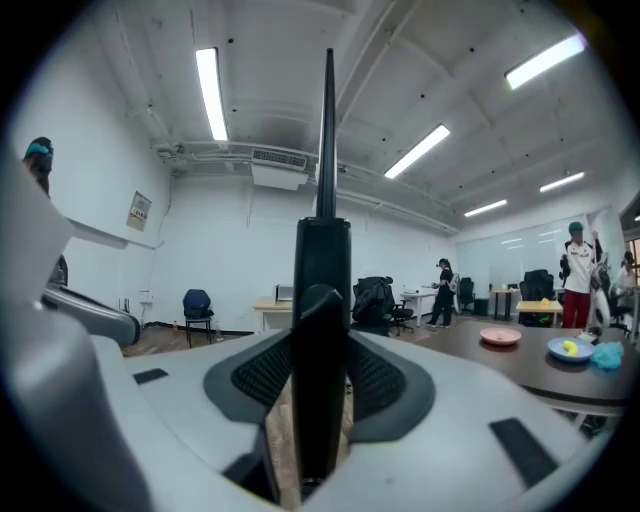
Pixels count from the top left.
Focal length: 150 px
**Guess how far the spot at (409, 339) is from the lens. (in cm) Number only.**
234.8

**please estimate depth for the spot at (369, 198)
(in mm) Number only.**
2824

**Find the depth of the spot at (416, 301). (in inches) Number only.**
137.0

